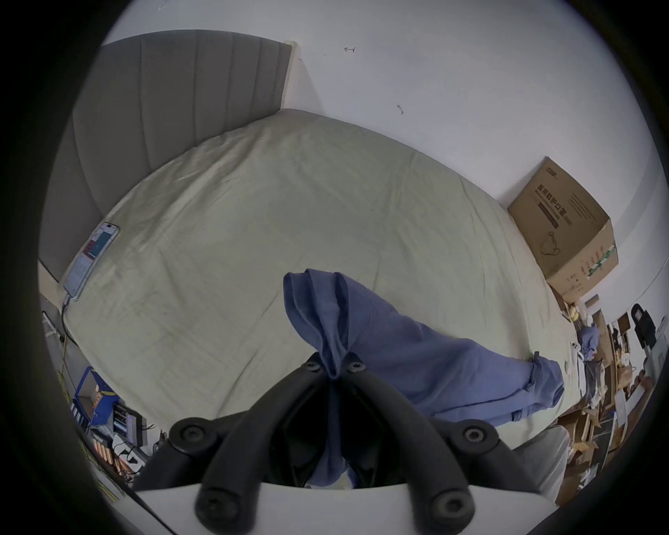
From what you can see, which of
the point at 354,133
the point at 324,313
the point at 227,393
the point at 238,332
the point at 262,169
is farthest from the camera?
the point at 354,133

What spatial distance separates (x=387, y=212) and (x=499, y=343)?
362mm

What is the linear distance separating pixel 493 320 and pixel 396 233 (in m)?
0.277

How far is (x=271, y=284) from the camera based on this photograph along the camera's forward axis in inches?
9.37

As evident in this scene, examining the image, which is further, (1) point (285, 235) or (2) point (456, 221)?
(2) point (456, 221)

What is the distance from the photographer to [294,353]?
0.198 m

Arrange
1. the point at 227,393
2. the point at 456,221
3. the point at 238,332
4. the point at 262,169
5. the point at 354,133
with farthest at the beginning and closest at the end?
the point at 354,133, the point at 456,221, the point at 262,169, the point at 238,332, the point at 227,393

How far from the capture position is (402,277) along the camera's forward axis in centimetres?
30.5

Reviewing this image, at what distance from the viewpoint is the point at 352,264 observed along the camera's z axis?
29.1cm

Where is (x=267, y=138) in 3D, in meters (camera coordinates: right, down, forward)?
(-0.199, -0.384, 0.482)

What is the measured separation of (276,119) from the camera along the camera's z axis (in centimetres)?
62.3

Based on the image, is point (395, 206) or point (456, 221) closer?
point (395, 206)

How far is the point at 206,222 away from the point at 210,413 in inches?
10.33

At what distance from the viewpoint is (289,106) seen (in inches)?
31.55

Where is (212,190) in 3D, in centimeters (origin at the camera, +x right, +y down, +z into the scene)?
(-22.9, -14.5, 30.4)

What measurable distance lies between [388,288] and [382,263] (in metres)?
0.044

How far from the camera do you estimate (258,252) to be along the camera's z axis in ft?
0.849

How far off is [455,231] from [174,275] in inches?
23.12

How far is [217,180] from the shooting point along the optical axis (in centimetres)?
32.2

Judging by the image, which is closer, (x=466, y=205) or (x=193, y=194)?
(x=193, y=194)

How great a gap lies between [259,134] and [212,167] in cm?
24.6

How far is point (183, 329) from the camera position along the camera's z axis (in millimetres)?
172

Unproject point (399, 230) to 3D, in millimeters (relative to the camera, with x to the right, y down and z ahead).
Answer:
(128, -76, 375)
